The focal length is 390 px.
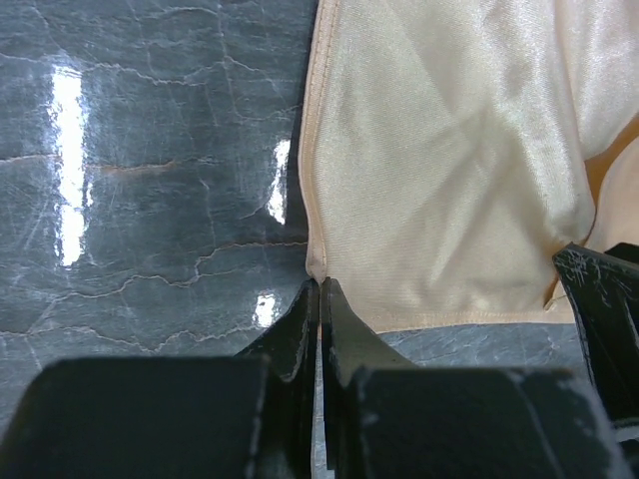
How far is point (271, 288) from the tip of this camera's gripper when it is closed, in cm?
2.0

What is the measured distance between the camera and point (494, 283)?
0.20 m

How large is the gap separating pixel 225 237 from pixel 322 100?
59 mm

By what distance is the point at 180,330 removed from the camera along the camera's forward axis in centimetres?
14.7

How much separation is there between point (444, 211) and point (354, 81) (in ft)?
0.23

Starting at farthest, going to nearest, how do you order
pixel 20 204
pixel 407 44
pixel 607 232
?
pixel 607 232
pixel 407 44
pixel 20 204

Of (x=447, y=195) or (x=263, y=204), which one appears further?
(x=447, y=195)

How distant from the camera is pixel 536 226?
193mm

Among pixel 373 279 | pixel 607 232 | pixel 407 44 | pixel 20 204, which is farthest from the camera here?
pixel 607 232

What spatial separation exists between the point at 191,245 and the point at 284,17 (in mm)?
81

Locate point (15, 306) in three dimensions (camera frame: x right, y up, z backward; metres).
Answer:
(-0.099, -0.021, -0.123)

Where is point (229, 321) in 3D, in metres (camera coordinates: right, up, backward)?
(-0.037, -0.031, -0.153)

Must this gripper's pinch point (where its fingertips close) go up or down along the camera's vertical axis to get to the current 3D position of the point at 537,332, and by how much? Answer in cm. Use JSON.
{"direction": "down", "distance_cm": 3.5}

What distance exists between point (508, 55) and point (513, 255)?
93 millimetres

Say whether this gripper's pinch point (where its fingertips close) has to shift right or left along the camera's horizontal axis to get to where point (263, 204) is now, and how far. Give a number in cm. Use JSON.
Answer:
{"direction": "left", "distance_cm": 2.1}

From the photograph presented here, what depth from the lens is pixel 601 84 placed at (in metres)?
0.18

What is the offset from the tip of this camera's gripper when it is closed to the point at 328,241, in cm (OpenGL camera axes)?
(0.3, 1.8, -0.7)

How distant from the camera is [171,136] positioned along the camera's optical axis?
0.12m

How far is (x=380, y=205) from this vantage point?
0.16 meters

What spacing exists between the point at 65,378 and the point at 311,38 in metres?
0.12

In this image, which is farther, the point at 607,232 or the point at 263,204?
the point at 607,232

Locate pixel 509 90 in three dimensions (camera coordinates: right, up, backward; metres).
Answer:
(0.077, 0.063, -0.161)

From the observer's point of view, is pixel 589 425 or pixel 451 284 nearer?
pixel 589 425

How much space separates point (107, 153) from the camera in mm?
118

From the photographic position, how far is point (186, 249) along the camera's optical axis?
0.14 m

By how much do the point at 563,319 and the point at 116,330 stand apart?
23.5 centimetres

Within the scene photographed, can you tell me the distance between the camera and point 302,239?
15.2 centimetres
